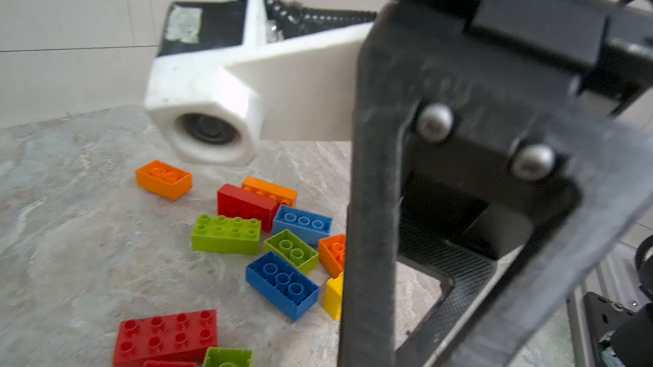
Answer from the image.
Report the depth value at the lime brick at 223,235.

0.307 m

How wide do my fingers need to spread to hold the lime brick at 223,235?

0.035 m

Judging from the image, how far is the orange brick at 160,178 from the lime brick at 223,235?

0.113 m

